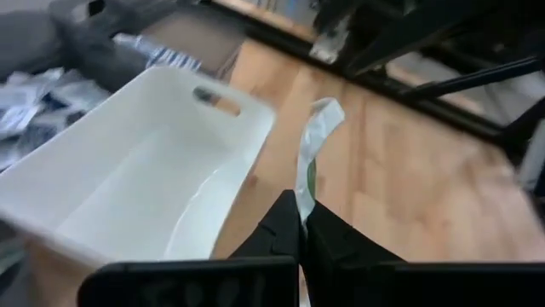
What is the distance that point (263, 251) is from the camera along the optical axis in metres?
0.062

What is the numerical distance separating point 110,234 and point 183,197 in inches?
2.81

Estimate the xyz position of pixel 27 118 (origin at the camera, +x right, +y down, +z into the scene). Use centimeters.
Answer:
(-21.6, -3.3, 23.8)

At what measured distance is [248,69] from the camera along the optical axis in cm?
48.2

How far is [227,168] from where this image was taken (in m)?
0.320

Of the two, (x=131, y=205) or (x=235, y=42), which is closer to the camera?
(x=131, y=205)

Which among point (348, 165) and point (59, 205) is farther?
point (348, 165)

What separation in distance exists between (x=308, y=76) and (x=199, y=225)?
367 millimetres

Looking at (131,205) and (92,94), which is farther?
(92,94)

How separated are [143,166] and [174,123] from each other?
66 millimetres

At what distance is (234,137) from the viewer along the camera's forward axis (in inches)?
12.87

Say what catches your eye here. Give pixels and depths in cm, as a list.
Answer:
- white bin (154,162): 29.7 cm

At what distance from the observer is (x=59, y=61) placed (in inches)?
12.20

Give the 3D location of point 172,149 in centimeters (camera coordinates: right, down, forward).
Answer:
(-11.7, -0.8, 31.4)

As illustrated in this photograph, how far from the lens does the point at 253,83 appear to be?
458mm

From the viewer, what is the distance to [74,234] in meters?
0.226

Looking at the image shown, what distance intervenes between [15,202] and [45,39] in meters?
0.210

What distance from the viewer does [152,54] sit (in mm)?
367
